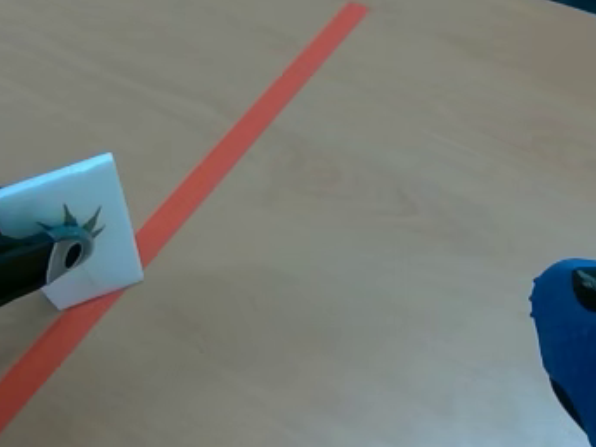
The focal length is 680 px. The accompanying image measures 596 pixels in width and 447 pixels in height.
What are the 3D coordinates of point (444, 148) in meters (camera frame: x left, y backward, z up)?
(-0.100, -0.462, 0.051)

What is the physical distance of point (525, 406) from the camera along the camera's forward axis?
1.114ft

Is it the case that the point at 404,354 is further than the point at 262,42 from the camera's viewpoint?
No

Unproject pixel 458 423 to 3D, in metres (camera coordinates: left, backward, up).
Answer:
(-0.081, -0.333, -0.101)

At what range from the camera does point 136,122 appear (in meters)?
0.47

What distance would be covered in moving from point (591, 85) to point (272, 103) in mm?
243

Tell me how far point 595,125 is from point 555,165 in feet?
0.19

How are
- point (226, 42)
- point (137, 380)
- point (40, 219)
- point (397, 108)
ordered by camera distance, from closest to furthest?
point (40, 219)
point (137, 380)
point (397, 108)
point (226, 42)

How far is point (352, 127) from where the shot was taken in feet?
1.55

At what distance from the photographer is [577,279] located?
0.351 ft

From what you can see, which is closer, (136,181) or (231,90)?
(136,181)

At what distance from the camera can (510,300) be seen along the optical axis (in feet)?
1.25

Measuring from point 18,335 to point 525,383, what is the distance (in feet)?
0.88

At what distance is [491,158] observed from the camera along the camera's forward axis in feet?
1.50

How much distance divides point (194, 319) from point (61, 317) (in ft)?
0.23

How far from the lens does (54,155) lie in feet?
1.47

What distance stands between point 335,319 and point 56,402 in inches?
5.88

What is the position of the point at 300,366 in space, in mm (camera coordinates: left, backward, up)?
(-1, -351, -75)

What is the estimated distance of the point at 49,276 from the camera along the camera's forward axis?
1.018 feet

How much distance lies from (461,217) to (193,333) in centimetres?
18.1

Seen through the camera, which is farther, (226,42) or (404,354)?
(226,42)

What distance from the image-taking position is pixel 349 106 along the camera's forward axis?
0.49 m

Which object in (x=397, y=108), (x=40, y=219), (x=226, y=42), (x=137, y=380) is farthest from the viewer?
(x=226, y=42)
